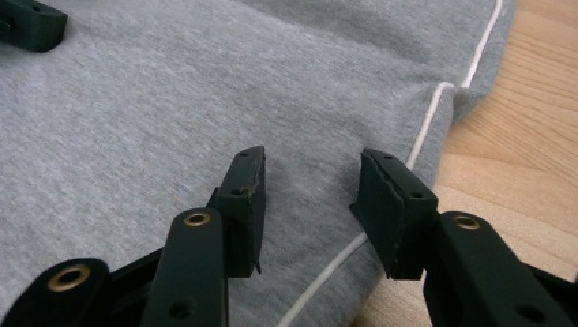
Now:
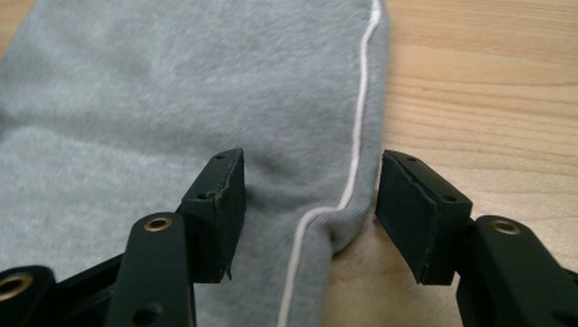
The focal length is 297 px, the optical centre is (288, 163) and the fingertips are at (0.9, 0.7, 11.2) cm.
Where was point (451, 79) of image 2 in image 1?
[557, 44]
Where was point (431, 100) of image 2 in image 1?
[535, 53]
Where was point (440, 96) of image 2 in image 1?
[545, 53]
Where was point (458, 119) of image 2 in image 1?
[557, 72]
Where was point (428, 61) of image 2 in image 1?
[540, 27]
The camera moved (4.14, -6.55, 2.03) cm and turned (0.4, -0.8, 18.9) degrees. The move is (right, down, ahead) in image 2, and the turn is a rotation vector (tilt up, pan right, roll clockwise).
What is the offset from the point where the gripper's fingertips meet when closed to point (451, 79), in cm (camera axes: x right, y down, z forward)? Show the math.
Match in image 1: (557, 44)
Lens distortion: small
Without the rotation = (557, 44) rotated by (-0.4, 0.8, -18.9) degrees = (510, -37)
Parallax in y = -37 - 79 = -116 px
Pixels from centre = -37 - 163 = -200 px
Depth = (focal length · move down - pixels from centre · move ahead) / parallax = (297 · (-6.55) - (-200) · 2.03) / (-116) = (-1945.35 - (-406)) / (-116) = -1539.35 / (-116) = 13.3 cm
Right of the camera = (x - centre x) · depth / focal length = (451 - 288) · 13.3 / 297 = 7.3 cm
Down from the camera = (y - centre y) · depth / focal length = (79 - 163) · 13.3 / 297 = -3.8 cm
From the fingertips = (right, down, depth) - fingertips = (7.3, -3.8, 13.3) - (0.9, 0.7, 11.2) = (6.4, -4.5, 2.1) cm
If I closed now, would that point be between the fingertips? no
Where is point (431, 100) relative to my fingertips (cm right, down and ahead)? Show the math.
Match in image 1: (535, 53)
Lens distortion: small
Without the rotation = (535, 53) rotated by (-0.4, 0.8, -18.9) degrees = (492, -21)
Parallax in y = -21 - 100 = -121 px
Pixels from centre = -21 - 163 = -184 px
Depth = (focal length · move down - pixels from centre · move ahead) / parallax = (297 · (-6.55) - (-184) · 2.03) / (-121) = (-1945.35 - (-373.52)) / (-121) = -1571.83 / (-121) = 13.0 cm
Right of the camera = (x - centre x) · depth / focal length = (431 - 288) · 13.0 / 297 = 6.3 cm
Down from the camera = (y - centre y) · depth / focal length = (100 - 163) · 13.0 / 297 = -2.8 cm
From the fingertips = (right, down, depth) - fingertips = (6.3, -2.8, 13.0) - (0.9, 0.7, 11.2) = (5.4, -3.5, 1.8) cm
If I closed now, would that point be between the fingertips? no
